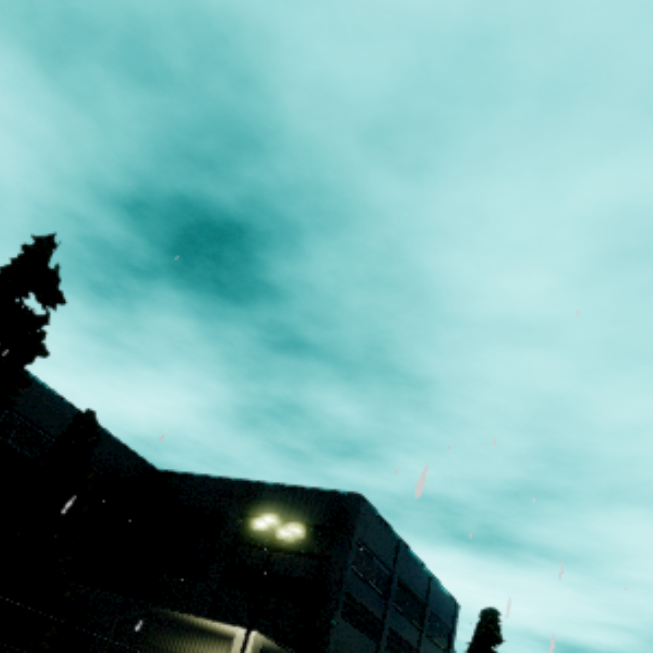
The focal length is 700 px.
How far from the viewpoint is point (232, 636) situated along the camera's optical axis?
32.2 meters

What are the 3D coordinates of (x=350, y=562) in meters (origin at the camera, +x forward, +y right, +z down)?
(41.20, 1.16, 14.31)

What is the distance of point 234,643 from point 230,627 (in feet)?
2.88

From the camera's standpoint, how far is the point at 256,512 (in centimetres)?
4494

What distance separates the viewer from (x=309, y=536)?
4277cm

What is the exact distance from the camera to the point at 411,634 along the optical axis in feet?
167

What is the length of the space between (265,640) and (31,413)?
1890cm

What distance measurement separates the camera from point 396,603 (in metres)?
48.6

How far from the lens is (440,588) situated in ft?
187

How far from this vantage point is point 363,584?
43383 mm

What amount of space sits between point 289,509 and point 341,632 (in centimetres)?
780

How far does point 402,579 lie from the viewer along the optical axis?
4951 cm

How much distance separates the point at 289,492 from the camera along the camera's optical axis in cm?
4491

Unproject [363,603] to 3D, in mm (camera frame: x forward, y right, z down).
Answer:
(43330, 2027, 17605)

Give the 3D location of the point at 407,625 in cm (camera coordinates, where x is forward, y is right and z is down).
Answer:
(5011, 543, 2181)

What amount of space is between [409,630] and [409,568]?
435 cm
